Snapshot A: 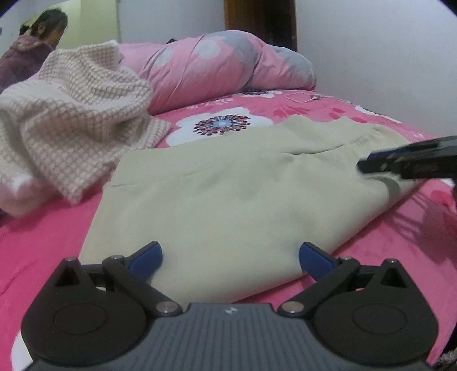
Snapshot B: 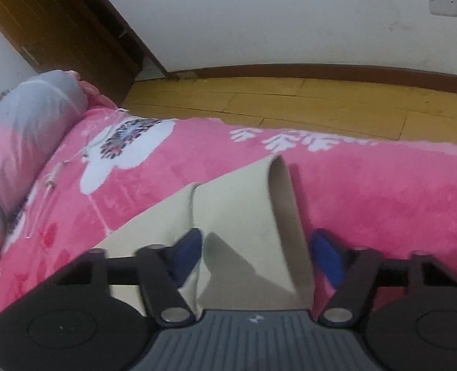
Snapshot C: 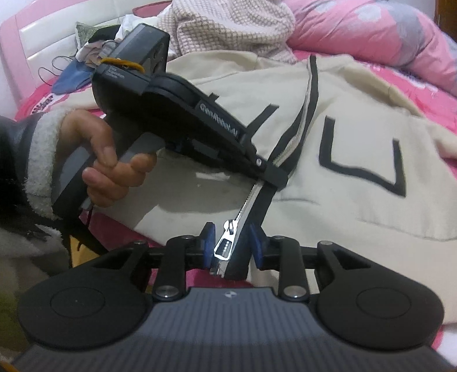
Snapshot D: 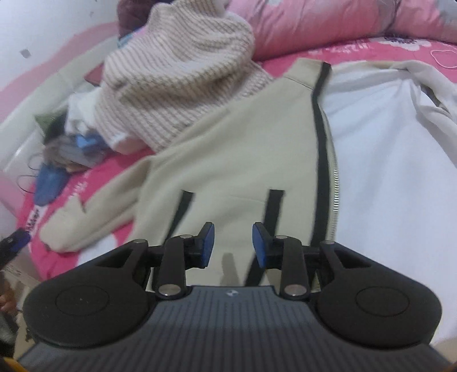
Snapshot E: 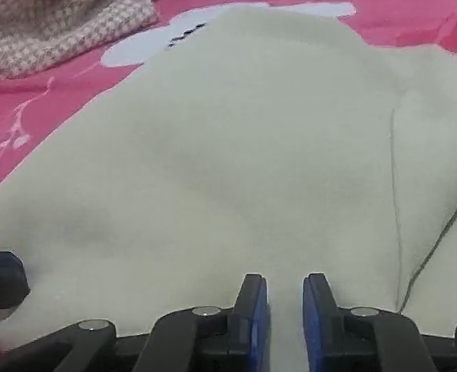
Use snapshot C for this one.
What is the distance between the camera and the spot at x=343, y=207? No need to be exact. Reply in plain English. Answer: Around 7 inches.
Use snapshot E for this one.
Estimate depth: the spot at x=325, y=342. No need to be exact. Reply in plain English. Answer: I'd estimate 4 inches.
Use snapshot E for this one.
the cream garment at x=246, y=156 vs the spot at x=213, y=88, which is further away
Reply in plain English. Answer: The spot at x=213, y=88 is further away.
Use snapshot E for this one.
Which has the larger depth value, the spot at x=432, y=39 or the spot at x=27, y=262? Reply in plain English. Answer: My answer is the spot at x=432, y=39.
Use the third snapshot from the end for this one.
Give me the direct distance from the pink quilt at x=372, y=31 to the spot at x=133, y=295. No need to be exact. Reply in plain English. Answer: Approximately 31 inches.
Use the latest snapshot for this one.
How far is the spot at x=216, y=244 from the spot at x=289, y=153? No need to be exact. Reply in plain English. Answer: approx 2 inches
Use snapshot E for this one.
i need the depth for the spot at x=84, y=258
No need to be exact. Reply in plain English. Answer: Somewhere near 7 inches.
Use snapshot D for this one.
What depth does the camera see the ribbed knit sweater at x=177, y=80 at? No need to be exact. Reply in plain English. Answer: 13 inches.
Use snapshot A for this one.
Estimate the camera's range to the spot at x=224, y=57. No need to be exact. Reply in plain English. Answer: Roughly 23 inches.
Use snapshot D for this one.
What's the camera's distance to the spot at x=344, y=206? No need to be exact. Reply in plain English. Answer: About 7 inches from the camera.
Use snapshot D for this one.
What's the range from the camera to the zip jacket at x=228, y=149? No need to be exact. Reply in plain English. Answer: It's roughly 12 inches from the lens.
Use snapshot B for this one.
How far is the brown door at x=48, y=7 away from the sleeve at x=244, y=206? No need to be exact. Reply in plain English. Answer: Roughly 89 inches.
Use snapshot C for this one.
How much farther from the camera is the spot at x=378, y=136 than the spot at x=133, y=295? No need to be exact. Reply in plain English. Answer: It's 8 inches farther away.
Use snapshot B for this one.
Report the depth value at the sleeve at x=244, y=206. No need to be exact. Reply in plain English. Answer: Looks like 5 inches.
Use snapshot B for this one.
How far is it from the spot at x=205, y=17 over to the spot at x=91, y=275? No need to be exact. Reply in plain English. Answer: Close to 48 inches.
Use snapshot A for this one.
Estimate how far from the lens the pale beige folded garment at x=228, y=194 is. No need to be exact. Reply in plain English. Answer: 8 inches.
